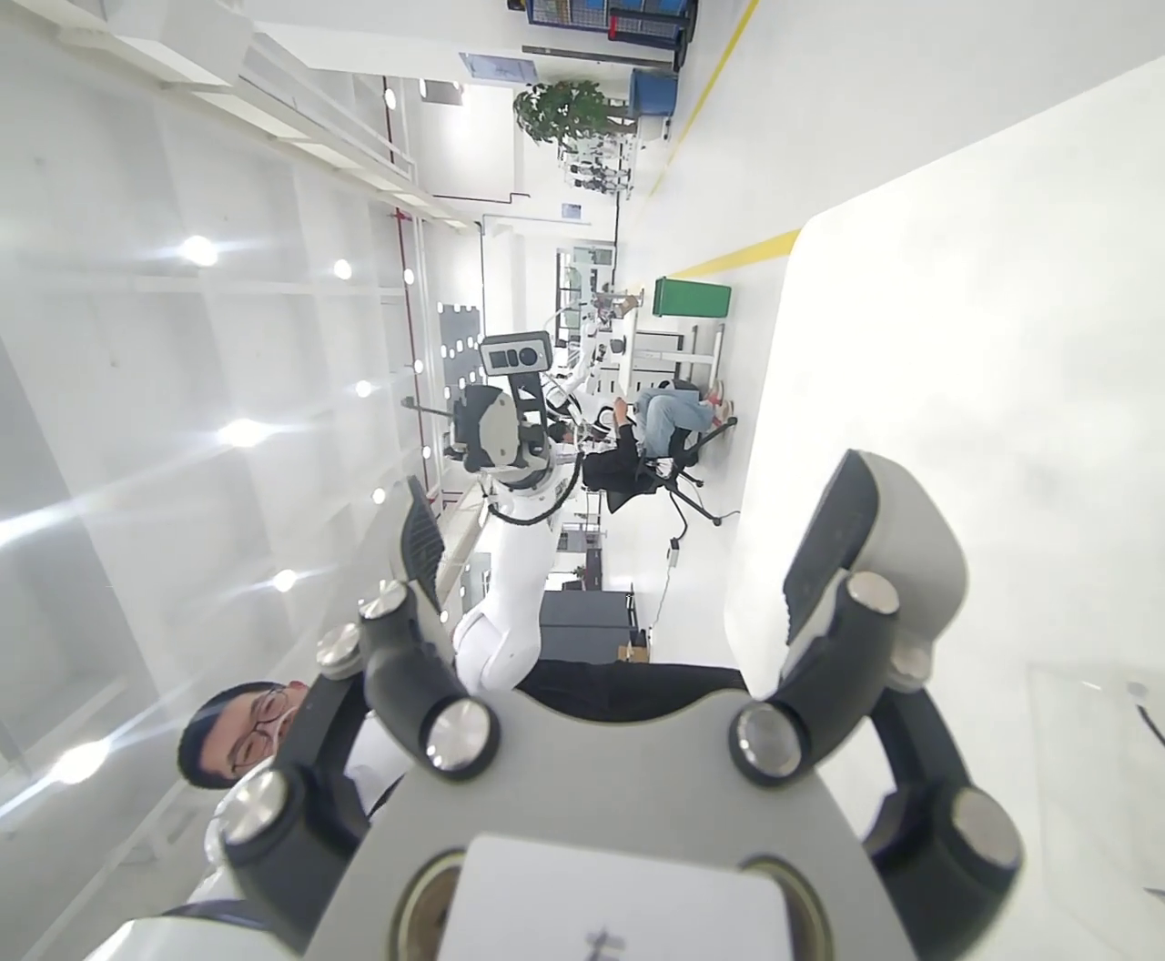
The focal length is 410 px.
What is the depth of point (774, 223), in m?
1.988
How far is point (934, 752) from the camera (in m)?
0.066
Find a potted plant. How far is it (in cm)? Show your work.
Pixel: (560, 111)
Edges: (516, 120), (609, 103)
Size in the image = sqrt((609 - 516)**2 + (120 - 103)**2) = 95 px
True size ~ 106.8 cm
Distance = focal length * true size / size in the image = 410 * 106.8 / 95 = 460.9 cm
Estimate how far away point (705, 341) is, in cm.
292.3
